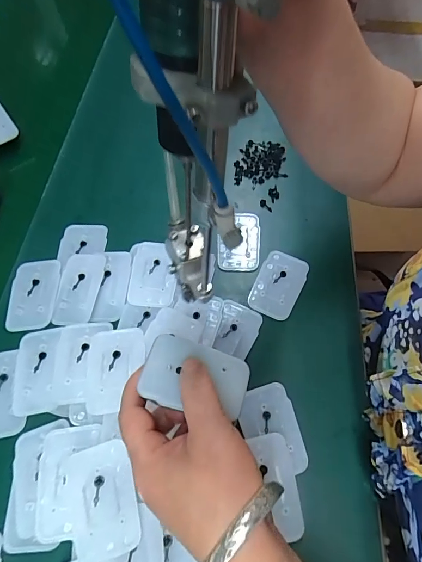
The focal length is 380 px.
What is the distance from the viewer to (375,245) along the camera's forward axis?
0.820 metres

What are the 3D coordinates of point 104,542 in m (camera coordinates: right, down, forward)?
(-0.071, 0.176, 0.292)

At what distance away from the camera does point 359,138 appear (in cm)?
23.6

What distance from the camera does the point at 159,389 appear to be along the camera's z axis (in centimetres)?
26.0

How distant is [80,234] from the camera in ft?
1.364

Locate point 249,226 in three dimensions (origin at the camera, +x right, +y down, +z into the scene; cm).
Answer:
(4.3, -6.3, 41.3)

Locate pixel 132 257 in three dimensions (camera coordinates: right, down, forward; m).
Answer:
(-0.079, -0.027, 0.395)

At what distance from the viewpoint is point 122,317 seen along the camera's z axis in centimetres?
36.8

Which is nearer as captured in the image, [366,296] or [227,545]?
[227,545]

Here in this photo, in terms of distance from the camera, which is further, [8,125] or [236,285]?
[8,125]

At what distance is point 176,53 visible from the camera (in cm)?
13.4

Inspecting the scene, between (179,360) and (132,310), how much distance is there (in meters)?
0.117

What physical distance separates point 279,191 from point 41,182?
317 mm

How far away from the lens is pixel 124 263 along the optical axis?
39.2cm

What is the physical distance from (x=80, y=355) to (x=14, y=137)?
0.298 m

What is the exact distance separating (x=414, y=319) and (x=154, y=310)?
22.6 cm

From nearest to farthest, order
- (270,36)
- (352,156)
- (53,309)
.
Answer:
(270,36) < (352,156) < (53,309)

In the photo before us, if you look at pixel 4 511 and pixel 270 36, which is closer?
pixel 270 36

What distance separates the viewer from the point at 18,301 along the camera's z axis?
388mm

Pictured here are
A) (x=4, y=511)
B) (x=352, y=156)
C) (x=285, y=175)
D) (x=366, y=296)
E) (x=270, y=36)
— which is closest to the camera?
(x=270, y=36)

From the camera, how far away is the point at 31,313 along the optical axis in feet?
1.250

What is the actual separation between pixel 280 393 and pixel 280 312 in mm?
73

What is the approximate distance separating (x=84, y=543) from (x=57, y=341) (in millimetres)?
152
